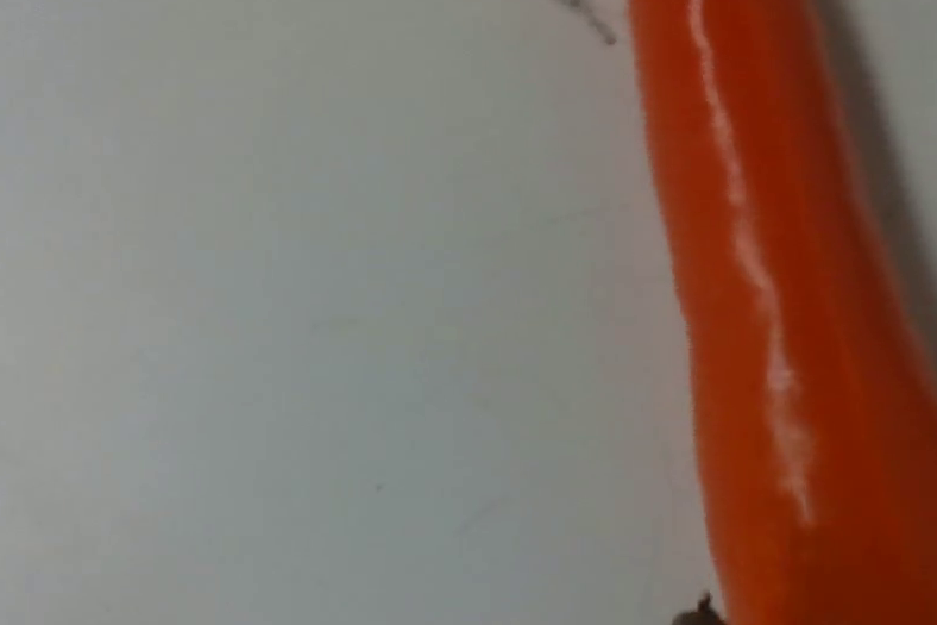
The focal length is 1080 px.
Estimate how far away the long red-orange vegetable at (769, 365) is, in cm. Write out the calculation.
Actual size ≈ 3.3 cm
Opposite edges: (692, 386), (910, 328)
Size in pixels = √((910 - 692)² + (386 - 328)²) = 226 px
Distance = focal length · actual size / size in pixels = 1080 · 3.3 / 226 = 15.8 cm
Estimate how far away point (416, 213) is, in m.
0.175
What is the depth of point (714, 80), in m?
0.151
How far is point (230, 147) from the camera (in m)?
0.172
